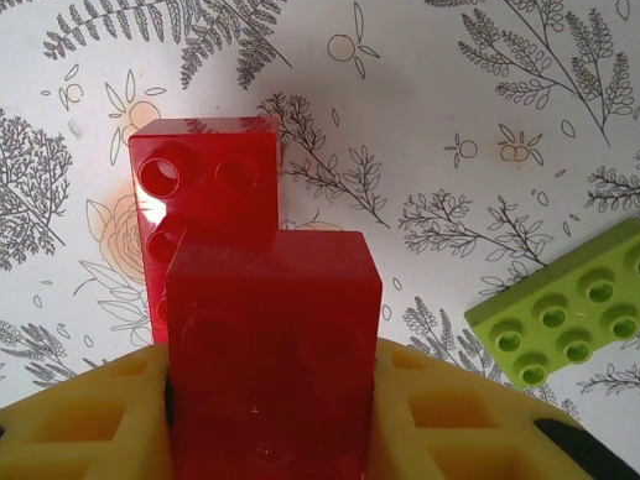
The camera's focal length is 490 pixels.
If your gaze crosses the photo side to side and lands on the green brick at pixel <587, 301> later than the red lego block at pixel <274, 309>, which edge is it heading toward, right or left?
right
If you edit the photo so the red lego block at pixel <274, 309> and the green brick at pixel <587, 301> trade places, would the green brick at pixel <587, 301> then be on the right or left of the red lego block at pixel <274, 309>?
left
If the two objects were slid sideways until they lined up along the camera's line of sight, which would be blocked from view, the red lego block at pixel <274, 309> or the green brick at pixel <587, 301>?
the green brick
